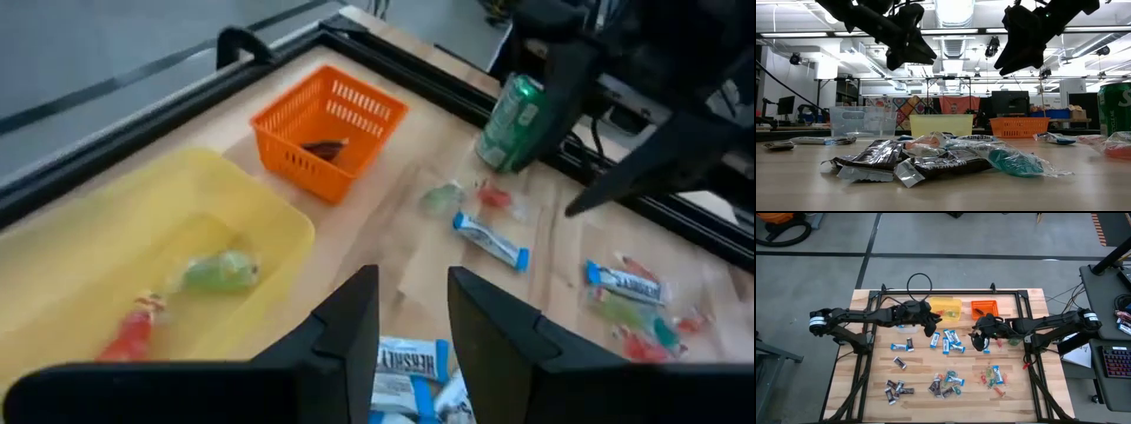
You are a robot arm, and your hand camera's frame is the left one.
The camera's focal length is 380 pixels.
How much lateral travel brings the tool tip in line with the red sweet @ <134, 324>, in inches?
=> left 6.7 in
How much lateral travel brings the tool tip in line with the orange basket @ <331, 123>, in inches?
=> left 2.8 in
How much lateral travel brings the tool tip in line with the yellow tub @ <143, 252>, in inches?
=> left 7.7 in
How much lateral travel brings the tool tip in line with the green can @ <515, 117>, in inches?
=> right 5.7 in
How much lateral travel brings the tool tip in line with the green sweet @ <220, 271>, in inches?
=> left 5.1 in
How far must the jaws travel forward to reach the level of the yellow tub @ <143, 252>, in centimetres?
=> 16.9 cm
